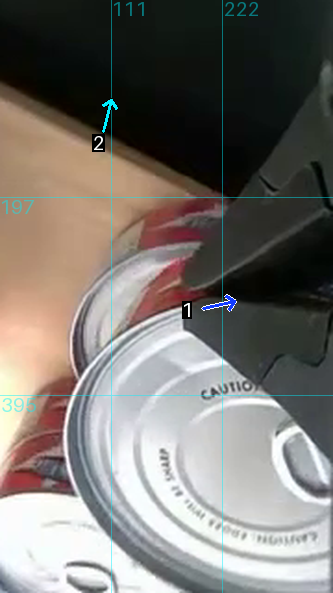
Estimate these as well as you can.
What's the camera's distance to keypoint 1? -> approx. 8.5 cm
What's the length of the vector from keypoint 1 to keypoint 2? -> approx. 16.3 cm
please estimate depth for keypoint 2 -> approx. 22.8 cm
